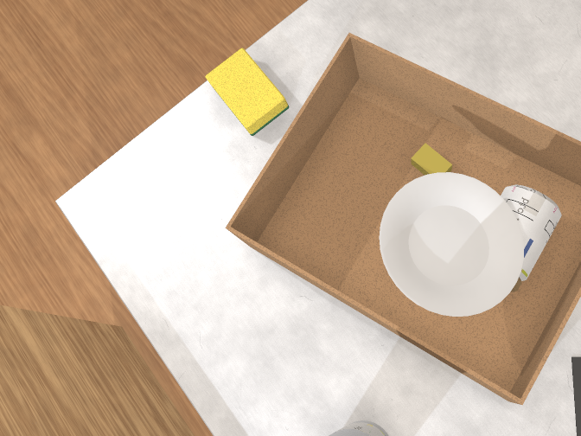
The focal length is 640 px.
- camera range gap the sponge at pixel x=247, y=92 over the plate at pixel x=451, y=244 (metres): 0.173
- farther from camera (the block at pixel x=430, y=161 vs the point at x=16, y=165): point at x=16, y=165
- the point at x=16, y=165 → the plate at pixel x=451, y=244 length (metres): 1.391
